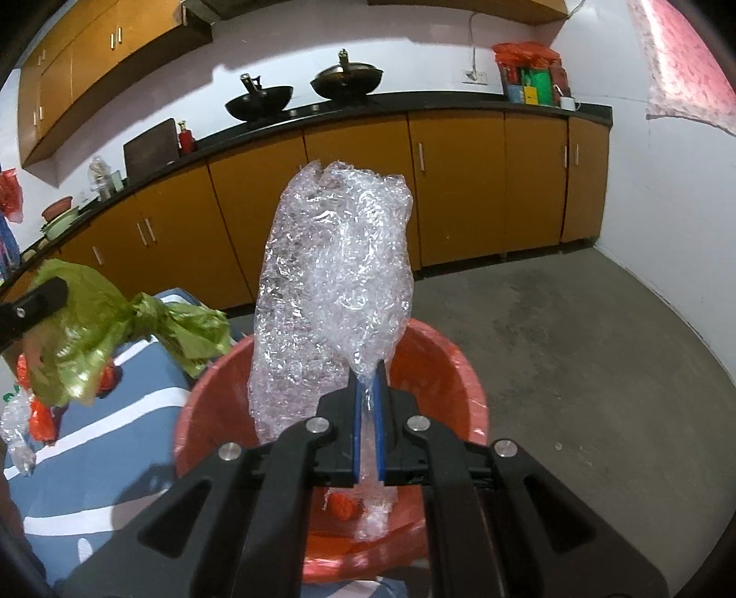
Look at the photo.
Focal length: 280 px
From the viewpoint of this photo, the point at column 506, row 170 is 990 mm away.
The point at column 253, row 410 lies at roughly 146 mm from the camera.
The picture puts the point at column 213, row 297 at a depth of 1156 mm.
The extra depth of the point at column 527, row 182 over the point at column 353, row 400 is 927 mm.
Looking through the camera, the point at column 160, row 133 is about 1090 mm away.
